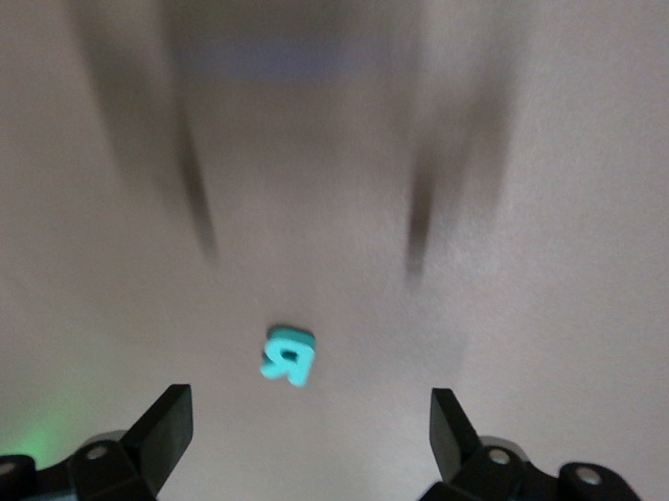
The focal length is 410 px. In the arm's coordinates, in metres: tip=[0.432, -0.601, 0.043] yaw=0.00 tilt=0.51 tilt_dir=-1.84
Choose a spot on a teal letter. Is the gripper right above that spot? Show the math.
Teal letter: at (289, 347)
Spot straight below the gripper: (331, 321)
Gap right in the image ~ -0.022 m
Gap up in the image ~ -0.016 m
Image right, in the arm's axes = (cos(yaw), sin(yaw)) = (cos(0.00), sin(0.00)) = (1.000, 0.000)
Image up, in the arm's axes = (-sin(yaw), cos(yaw)) = (0.000, 1.000)
Move = gap right * image right + gap up * image up = -0.022 * (1.000, 0.000) + (-0.016) * (0.000, 1.000) = (-0.022, -0.016) m
Goal = tip + move = (0.432, -0.601) + (-0.022, -0.016) = (0.410, -0.617) m
Length of the move = sqrt((-0.022)**2 + (-0.016)**2) = 0.027 m
Lined up (within 0.02 m)? 0.027 >= 0.02, so no
